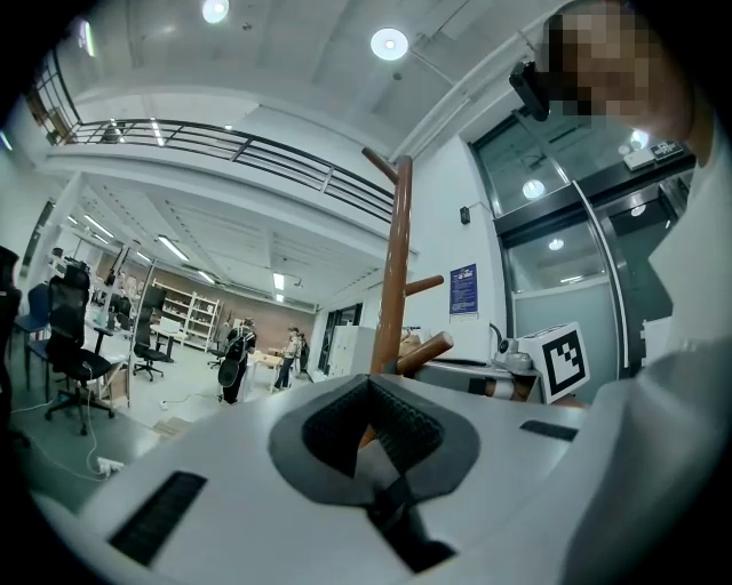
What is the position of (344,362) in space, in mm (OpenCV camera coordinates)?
(-302, 1027, 2363)

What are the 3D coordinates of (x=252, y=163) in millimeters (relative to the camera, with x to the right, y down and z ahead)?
(-1490, -1677, 1717)

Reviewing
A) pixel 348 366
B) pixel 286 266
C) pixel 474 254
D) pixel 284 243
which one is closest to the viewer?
pixel 474 254

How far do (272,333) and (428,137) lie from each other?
7244mm

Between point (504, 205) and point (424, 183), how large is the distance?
1.377 meters

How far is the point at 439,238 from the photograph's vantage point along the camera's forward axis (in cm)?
198.3

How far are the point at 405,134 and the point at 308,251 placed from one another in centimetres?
295.2

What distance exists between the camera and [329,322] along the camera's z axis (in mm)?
6128

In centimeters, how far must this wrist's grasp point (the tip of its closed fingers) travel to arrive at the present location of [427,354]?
7.0

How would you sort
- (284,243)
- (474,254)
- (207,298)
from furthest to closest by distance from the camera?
1. (207,298)
2. (284,243)
3. (474,254)

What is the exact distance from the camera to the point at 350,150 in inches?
105.54

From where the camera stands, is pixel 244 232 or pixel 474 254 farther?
pixel 244 232

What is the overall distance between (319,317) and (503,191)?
6.460 m

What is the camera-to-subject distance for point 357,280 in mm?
3801

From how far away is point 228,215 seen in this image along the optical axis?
158.3 cm

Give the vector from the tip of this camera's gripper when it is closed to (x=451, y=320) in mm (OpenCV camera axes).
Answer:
(811, 227, 1441)

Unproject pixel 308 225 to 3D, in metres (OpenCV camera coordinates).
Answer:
(-0.626, -0.717, 1.762)

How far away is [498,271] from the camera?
136.9 centimetres

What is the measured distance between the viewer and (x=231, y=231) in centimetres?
238.1

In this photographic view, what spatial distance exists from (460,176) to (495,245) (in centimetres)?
110.9

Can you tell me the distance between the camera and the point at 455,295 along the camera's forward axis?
1587 millimetres

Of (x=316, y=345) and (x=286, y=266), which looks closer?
(x=286, y=266)

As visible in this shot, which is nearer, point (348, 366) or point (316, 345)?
point (348, 366)

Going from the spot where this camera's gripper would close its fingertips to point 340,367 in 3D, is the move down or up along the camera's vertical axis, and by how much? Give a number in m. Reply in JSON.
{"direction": "down", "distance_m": 1.082}

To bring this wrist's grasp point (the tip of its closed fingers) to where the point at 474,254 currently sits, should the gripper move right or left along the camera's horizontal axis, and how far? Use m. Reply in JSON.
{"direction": "right", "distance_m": 1.041}

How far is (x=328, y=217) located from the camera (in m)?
1.884

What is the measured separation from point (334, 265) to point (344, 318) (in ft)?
7.559
